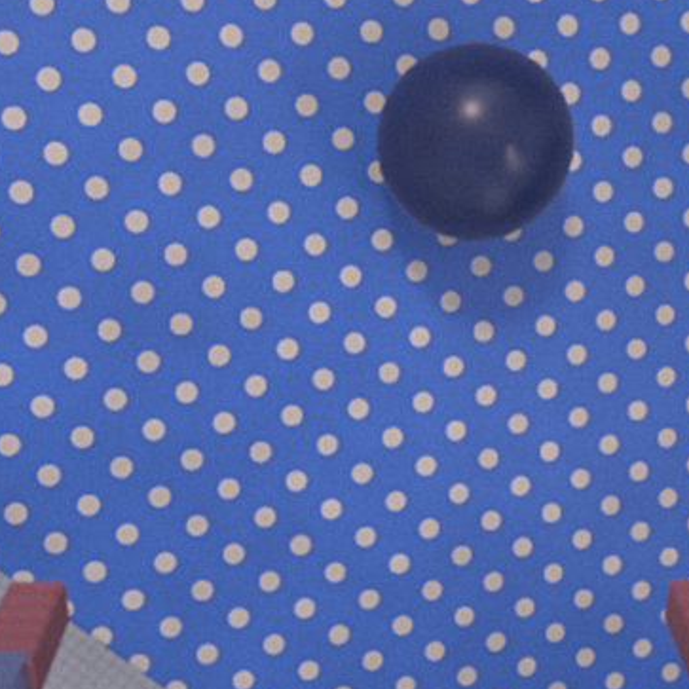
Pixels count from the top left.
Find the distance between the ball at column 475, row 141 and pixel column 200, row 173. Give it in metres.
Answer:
0.104 metres.
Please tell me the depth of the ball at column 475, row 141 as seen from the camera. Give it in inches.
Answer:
12.1 inches.
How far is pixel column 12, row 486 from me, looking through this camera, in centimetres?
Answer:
36.5 centimetres.
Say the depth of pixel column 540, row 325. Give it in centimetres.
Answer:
39.1 centimetres.
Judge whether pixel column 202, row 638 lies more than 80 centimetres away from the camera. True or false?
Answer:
False.
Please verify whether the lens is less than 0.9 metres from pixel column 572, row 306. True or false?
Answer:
True.
